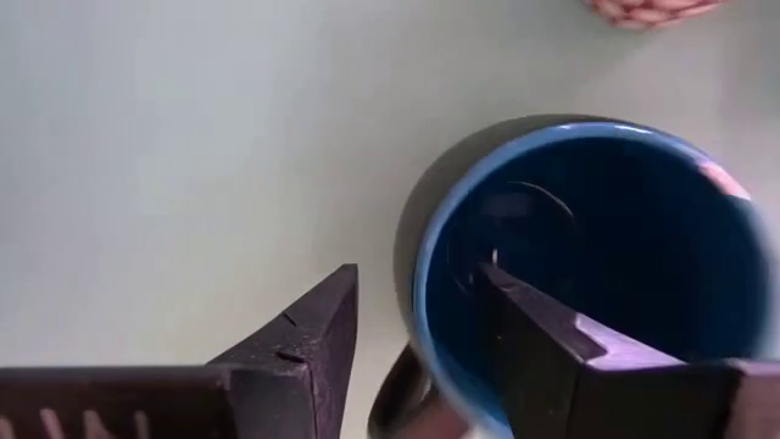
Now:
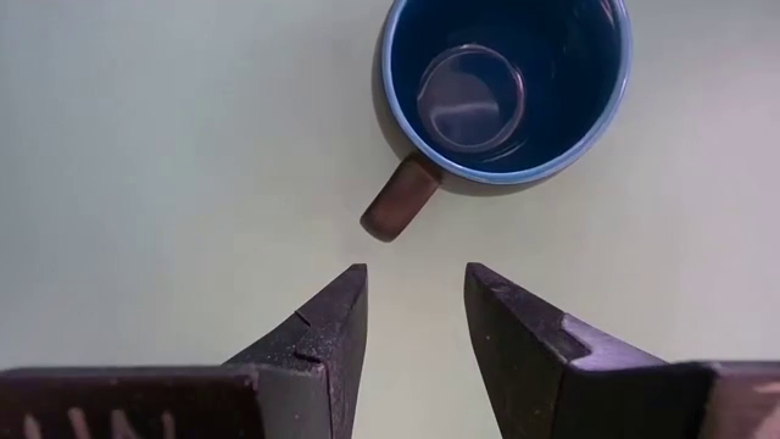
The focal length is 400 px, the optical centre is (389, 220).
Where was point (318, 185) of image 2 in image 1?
hidden
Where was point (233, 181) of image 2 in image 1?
[214, 313]
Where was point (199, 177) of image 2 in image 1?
[174, 305]
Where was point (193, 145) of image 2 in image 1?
[170, 267]
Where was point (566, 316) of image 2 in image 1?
on the gripper
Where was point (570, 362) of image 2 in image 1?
on the gripper
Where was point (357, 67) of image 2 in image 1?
[371, 195]
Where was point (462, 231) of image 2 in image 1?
hidden
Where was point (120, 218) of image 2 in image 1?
[77, 343]
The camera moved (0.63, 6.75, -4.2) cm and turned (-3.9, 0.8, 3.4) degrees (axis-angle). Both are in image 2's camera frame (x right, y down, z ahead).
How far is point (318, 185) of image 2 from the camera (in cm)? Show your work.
Same point in image 1: hidden, so can't triangulate
Depth by eye ≈ 25.5 cm
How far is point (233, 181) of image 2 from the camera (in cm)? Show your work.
Same point in image 1: (214, 313)
Lens distortion: small
Without the rotation = (214, 313) rotated by (3.9, -0.8, -3.4) degrees = (215, 295)
Shift in y = 295 − 181 = 114 px
Pixels from centre = 295 − 220 = 75 px
Depth = (focal length × move down − pixels from centre × move ahead) / shift = (400 × 6.75 − 75 × (-4.2)) / 114 = (2700 − (-315)) / 114 = 3015 / 114 = 26.4 cm
